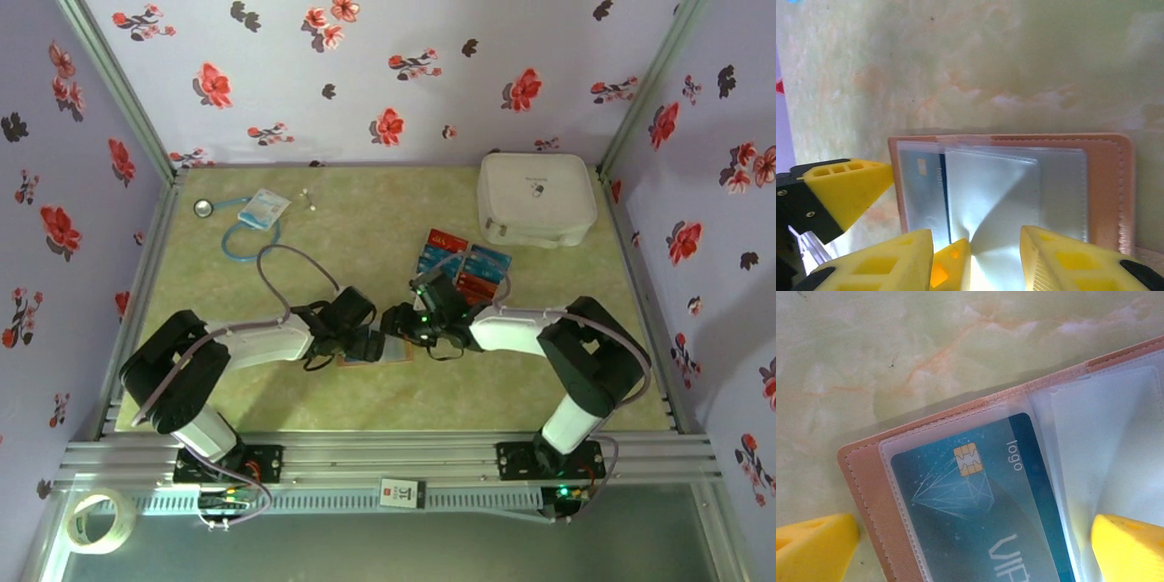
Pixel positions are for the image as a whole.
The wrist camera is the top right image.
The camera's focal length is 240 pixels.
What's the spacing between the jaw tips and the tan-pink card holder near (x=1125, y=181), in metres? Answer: Around 0.059 metres
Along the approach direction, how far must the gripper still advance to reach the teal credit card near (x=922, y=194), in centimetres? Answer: Around 6.7 centimetres
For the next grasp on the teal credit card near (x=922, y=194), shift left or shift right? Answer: Left
